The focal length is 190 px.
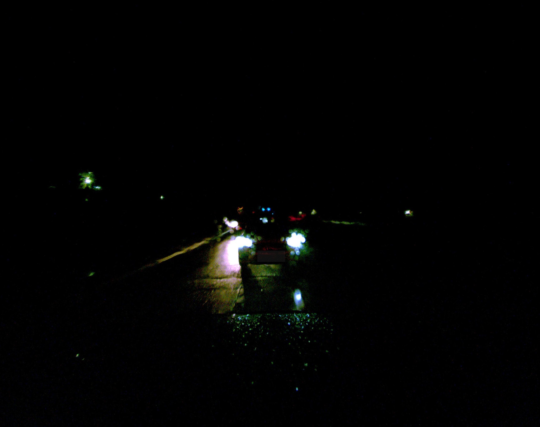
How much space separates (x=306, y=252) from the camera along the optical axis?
8.35m

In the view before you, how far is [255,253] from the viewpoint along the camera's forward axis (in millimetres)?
4962

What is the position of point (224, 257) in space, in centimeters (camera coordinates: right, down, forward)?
(-191, 170, 780)

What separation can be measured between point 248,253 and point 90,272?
199 inches

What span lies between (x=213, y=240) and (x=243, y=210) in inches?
2315

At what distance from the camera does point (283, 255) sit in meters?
5.21

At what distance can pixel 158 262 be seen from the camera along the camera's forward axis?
675 centimetres

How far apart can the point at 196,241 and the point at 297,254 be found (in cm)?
787

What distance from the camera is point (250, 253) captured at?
4946 millimetres

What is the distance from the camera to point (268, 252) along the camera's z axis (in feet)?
15.9

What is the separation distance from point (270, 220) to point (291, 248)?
177 cm

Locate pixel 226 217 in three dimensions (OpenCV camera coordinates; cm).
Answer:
(-1561, 55, 6649)

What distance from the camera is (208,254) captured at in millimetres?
8594

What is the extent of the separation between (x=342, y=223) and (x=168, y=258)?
61.3 feet

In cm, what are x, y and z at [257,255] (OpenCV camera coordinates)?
(-36, 107, 504)

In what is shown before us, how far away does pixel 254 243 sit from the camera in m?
5.15

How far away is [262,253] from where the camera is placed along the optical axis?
5.23 m

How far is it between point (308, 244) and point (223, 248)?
4625 millimetres
